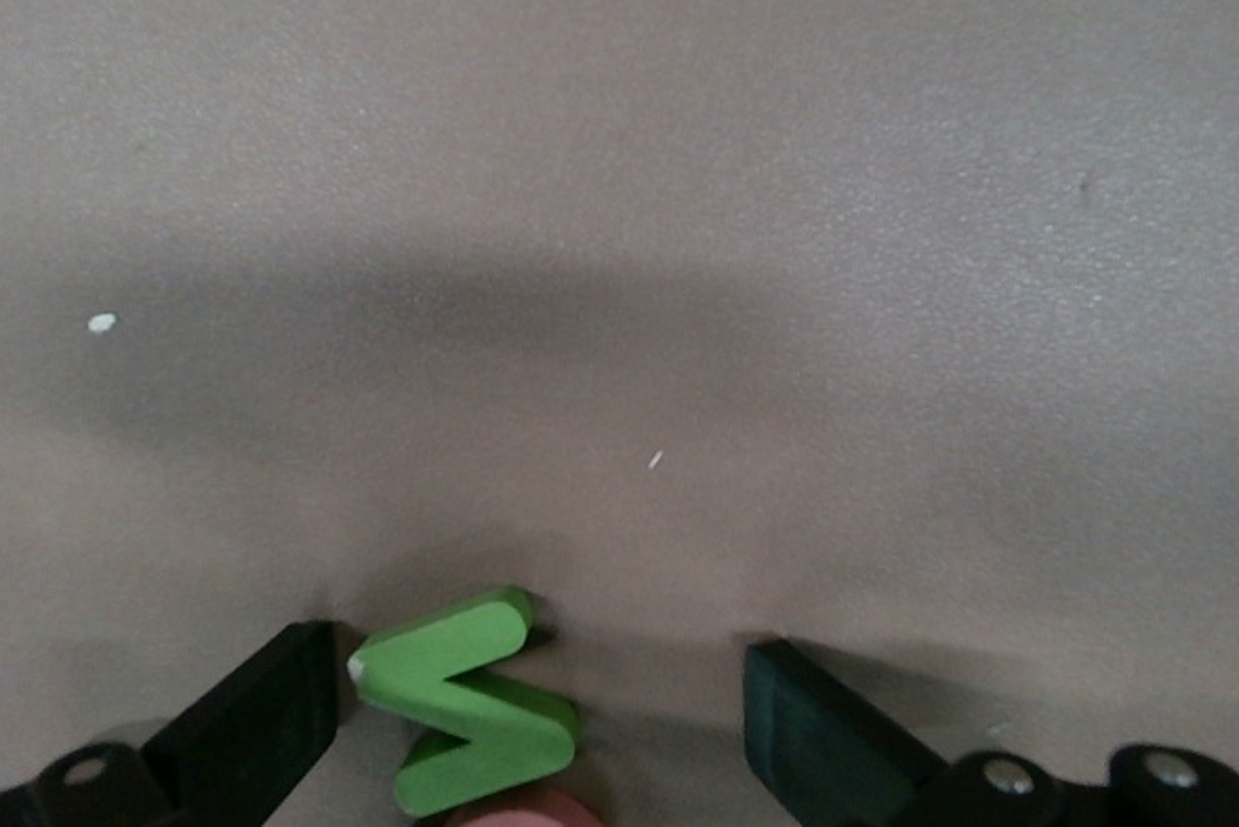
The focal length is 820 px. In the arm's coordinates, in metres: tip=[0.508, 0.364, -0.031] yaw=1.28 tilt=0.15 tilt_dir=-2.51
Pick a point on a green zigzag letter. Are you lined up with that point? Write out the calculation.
Green zigzag letter: at (510, 731)
Going straight down, the gripper lands at: (548, 621)
Offset right in the image ≈ -0.001 m
Offset up in the image ≈ -0.004 m
Image right, in the arm's axes = (cos(yaw), sin(yaw)) = (cos(1.28), sin(1.28)) = (0.287, 0.958)
Image up, in the arm's axes = (-sin(yaw), cos(yaw)) = (-0.958, 0.287)
Move = offset right × image right + offset up × image up = -0.001 × (0.287, 0.958) + (-0.004) × (-0.958, 0.287) = (0.004, -0.002) m
New position = tip + move = (0.508, 0.364) + (0.004, -0.002) = (0.512, 0.362) m
Length of the move = √(0.004² + (-0.002)²) = 0.004 m
Lined up (within 0.02 m)? 0.004 < 0.02, so yes
